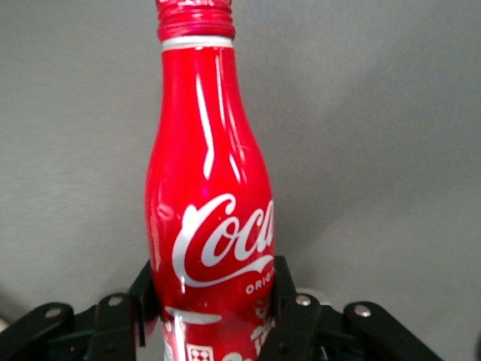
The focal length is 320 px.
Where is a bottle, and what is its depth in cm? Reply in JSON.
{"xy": [208, 198], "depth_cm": 10.1}
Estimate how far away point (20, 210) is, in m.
0.181
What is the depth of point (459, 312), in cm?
20.9
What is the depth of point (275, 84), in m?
0.180
